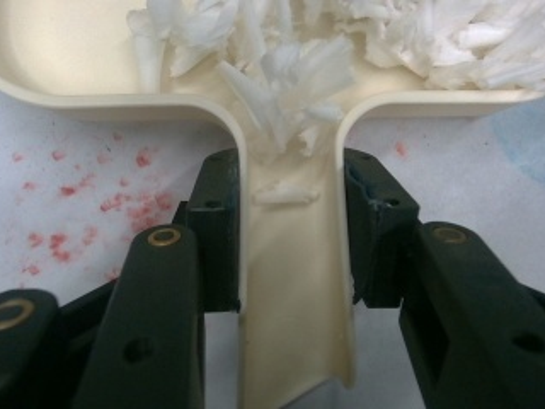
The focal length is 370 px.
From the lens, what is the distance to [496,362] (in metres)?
0.046

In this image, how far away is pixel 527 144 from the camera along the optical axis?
11.3cm

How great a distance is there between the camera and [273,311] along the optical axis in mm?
95

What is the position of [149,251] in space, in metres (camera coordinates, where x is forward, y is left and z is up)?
(0.065, 0.022, -0.008)

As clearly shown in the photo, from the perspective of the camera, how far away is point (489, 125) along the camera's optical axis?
11.3 cm

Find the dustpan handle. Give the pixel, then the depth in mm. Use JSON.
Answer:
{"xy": [293, 290], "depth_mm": 96}

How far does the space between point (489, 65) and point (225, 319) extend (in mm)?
93

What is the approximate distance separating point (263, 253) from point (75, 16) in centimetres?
8.6

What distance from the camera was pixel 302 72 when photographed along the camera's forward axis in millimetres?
94

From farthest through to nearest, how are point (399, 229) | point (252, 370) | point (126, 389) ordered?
point (252, 370) > point (399, 229) > point (126, 389)

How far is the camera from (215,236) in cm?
7.2

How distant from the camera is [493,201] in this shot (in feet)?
0.365

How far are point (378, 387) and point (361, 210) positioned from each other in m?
0.060

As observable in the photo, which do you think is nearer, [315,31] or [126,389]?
[126,389]

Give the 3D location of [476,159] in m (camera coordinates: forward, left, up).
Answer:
(0.112, -0.062, 0.014)

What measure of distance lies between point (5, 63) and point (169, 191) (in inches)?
2.15

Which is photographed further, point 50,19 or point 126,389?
point 50,19

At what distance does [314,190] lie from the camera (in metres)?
0.097
